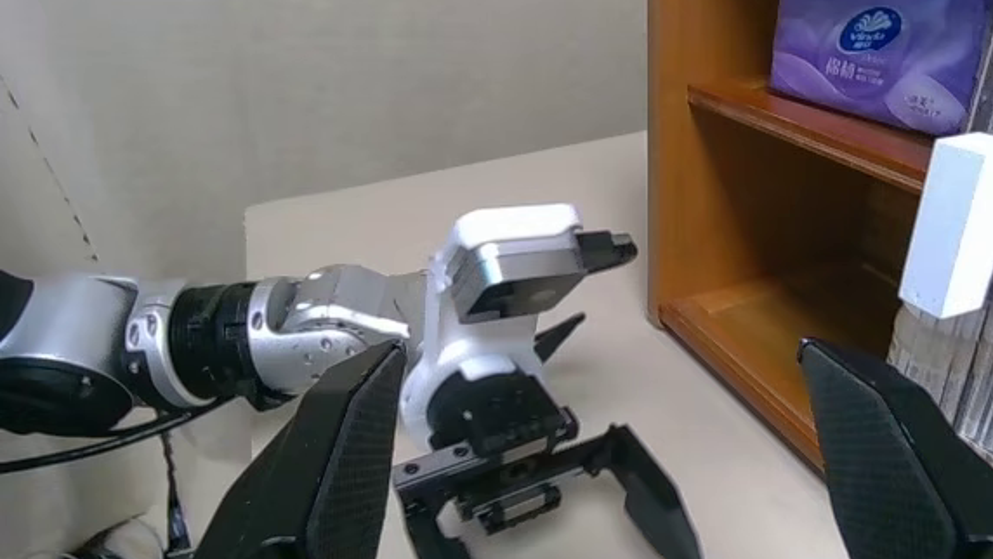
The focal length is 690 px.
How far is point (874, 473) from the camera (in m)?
0.085
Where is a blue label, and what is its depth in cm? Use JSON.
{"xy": [877, 25], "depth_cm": 27.3}
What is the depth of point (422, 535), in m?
0.245
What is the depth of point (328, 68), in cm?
85.3
